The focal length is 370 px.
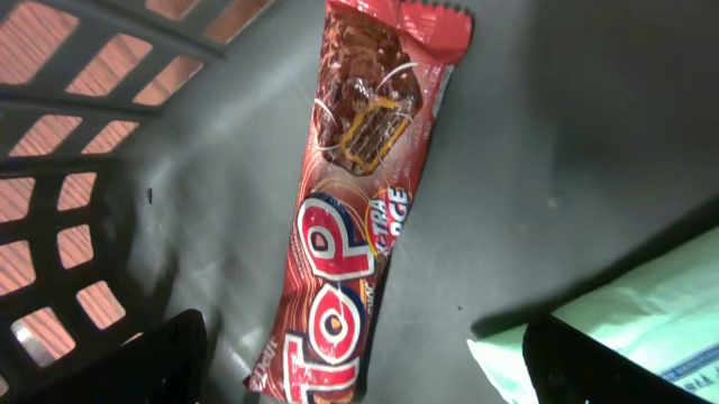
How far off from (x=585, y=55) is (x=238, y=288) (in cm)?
16.9

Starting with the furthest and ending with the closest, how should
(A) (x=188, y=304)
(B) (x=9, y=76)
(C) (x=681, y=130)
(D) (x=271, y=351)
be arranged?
(A) (x=188, y=304), (D) (x=271, y=351), (C) (x=681, y=130), (B) (x=9, y=76)

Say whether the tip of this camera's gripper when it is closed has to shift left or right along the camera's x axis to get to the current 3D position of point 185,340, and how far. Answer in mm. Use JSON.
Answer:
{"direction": "left", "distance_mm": 41}

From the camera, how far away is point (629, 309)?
12.1 cm

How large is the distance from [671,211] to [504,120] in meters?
0.067

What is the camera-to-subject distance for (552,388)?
83mm

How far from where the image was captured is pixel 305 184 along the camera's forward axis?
0.445ft

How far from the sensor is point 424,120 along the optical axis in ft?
0.413

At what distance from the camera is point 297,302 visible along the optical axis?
0.143 meters

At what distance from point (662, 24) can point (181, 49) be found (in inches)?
6.19

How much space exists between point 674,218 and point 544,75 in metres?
0.069

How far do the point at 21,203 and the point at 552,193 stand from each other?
191mm

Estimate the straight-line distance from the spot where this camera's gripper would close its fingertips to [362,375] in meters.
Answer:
0.085

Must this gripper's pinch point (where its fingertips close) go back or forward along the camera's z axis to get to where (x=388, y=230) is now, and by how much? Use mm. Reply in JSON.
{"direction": "forward", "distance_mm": 39}

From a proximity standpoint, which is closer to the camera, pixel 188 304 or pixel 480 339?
pixel 480 339

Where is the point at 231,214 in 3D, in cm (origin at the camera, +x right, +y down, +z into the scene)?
(-5.8, 0.5, 16.2)

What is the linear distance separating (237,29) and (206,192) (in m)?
0.071

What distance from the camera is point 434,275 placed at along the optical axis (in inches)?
5.95

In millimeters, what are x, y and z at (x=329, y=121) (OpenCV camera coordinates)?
(-11, -28, 127)

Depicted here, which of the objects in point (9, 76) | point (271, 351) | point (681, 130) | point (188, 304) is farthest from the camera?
point (188, 304)

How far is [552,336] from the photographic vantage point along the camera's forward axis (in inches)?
3.23

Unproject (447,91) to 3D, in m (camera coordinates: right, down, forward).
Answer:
(0.032, -0.041, 0.135)

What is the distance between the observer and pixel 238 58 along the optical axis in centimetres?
14.3

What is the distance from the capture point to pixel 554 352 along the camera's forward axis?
0.081 meters

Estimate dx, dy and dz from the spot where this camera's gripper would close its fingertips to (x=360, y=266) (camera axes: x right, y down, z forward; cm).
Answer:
(0.0, -1.0, 3.9)

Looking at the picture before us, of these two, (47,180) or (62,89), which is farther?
(47,180)

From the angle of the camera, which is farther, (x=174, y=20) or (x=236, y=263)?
(x=236, y=263)
